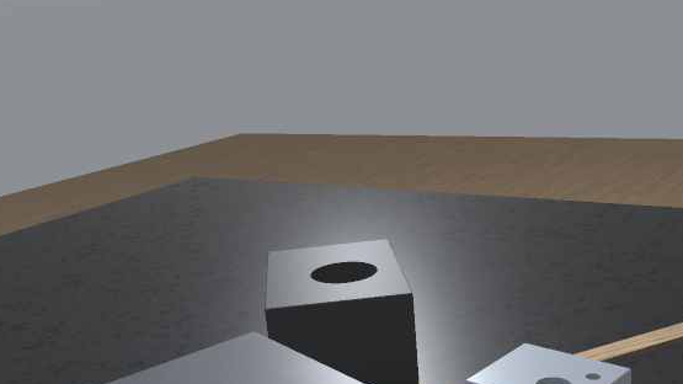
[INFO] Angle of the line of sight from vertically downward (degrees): 78
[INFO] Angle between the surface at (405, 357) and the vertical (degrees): 0
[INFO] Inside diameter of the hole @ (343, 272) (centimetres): 4
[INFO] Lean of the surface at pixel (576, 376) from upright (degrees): 90
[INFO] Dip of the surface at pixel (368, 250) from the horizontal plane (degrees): 0
